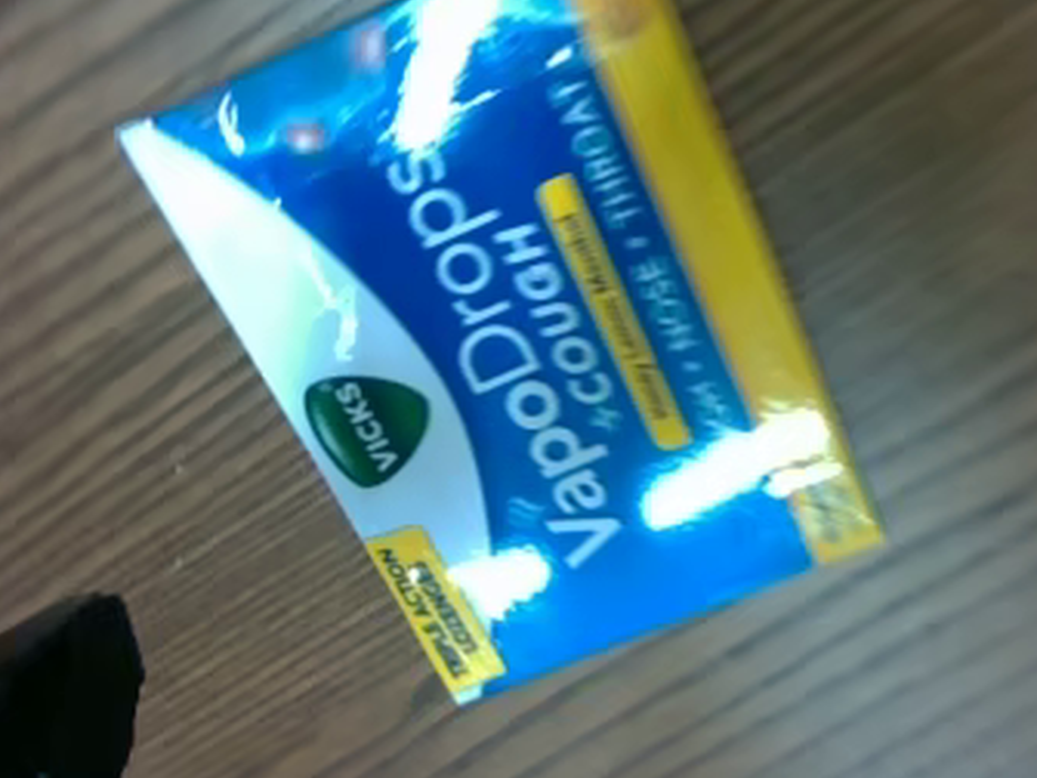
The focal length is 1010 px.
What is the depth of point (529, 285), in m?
0.151
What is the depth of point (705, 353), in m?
0.156
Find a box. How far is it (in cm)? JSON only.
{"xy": [455, 199], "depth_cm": 14.7}
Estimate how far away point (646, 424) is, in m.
0.159
